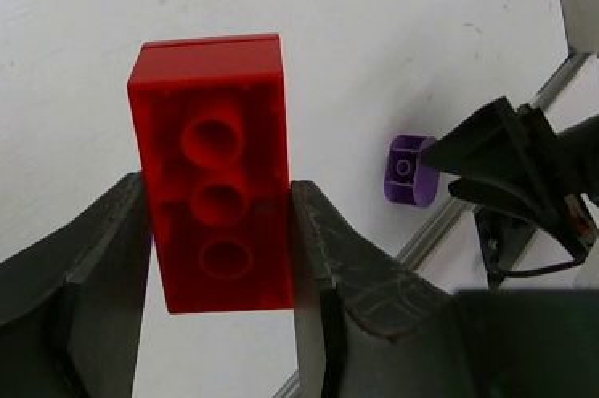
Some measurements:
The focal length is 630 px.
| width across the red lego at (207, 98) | 1.2 inches |
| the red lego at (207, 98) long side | 2.6 inches |
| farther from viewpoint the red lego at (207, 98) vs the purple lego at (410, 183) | the purple lego |
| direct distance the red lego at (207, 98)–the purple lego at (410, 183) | 17.8 inches |
